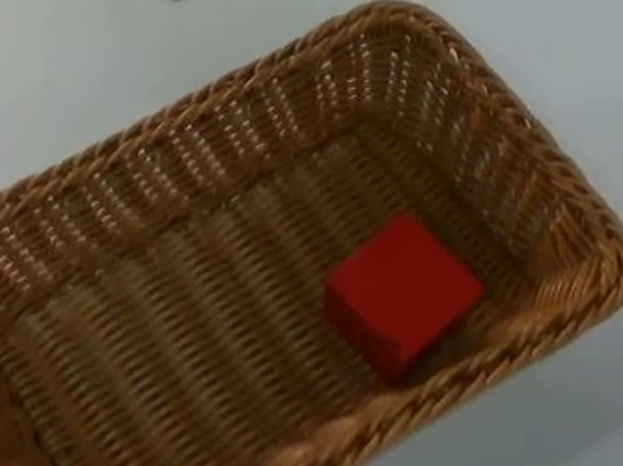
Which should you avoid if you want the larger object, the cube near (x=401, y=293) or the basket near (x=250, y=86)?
the cube
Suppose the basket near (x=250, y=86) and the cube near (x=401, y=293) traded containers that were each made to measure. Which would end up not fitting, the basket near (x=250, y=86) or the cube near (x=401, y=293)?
the basket
